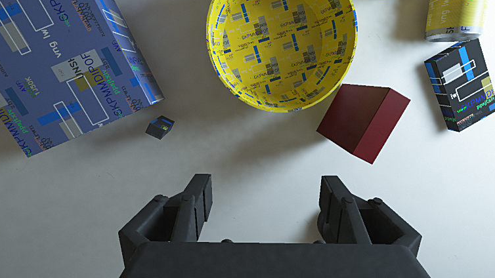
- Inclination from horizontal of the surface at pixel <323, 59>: 67°
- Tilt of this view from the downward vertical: 16°
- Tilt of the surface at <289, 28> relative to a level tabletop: 0°
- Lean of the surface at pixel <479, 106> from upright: 90°
